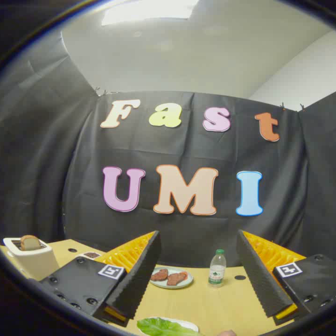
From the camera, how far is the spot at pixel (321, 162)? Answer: approx. 22.5 in
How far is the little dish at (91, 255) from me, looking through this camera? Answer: approx. 24.7 in
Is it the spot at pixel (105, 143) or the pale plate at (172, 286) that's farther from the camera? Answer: the spot at pixel (105, 143)
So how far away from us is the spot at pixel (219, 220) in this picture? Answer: approx. 30.1 in
